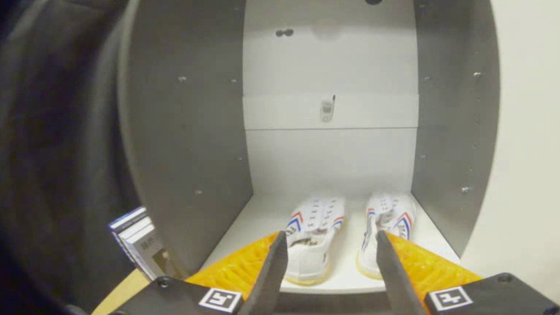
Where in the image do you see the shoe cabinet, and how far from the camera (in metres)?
(311,87), 0.437 m
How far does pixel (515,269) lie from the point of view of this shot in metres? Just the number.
0.111
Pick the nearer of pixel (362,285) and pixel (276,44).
pixel (362,285)
